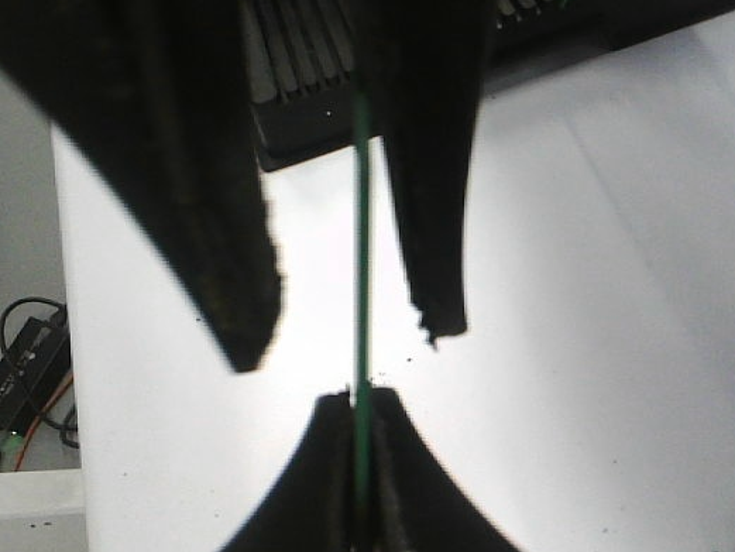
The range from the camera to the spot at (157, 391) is 292 millimeters.
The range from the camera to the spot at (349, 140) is 335 millimeters.
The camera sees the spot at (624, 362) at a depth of 268 millimeters.
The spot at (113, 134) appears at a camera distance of 81 millimeters.
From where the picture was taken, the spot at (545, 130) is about 323 millimeters away.
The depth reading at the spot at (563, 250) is 293 millimeters.
